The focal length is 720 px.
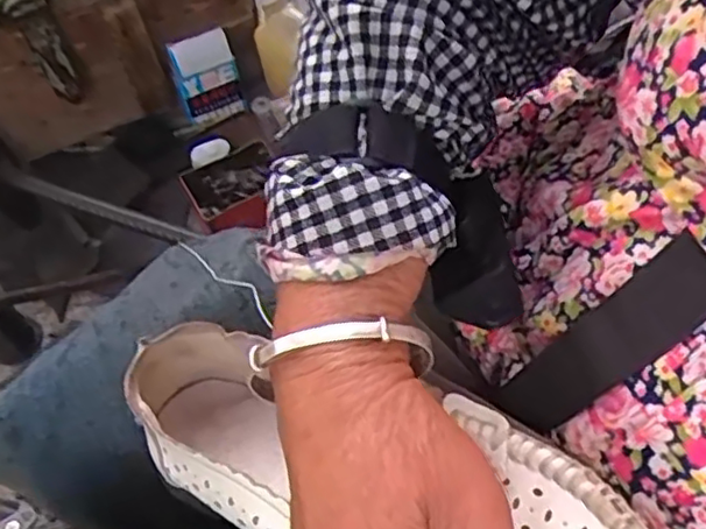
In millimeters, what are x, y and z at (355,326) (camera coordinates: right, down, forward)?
(1, 19, 223)

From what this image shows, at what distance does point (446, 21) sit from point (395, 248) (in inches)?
3.69

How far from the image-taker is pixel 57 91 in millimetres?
769

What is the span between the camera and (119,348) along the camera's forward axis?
381 mm

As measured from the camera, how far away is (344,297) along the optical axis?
0.744 feet

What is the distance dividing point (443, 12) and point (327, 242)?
10.1 centimetres

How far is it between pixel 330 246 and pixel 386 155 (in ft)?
0.132

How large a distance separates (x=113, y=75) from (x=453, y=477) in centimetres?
68.1

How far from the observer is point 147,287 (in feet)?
1.311

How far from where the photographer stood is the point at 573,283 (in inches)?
10.45

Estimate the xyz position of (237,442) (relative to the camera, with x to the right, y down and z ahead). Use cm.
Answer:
(-5.4, 8.3, 33.4)

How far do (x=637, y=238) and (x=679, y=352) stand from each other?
0.137 ft

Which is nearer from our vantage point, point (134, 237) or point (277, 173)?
point (277, 173)

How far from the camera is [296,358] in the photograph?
8.81 inches

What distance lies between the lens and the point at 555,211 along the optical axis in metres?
0.285

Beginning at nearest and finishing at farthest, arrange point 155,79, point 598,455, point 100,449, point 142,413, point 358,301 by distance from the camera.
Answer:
point 358,301 < point 598,455 < point 142,413 < point 100,449 < point 155,79

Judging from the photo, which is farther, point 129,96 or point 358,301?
point 129,96

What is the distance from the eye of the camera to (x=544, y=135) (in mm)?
345

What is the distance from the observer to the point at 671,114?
0.214 meters

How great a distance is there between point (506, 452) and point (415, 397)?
0.072 m

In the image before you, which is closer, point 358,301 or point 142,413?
point 358,301

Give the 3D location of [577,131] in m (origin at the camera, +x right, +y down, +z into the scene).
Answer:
(0.101, -0.060, 0.324)

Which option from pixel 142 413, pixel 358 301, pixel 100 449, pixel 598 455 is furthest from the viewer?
pixel 100 449
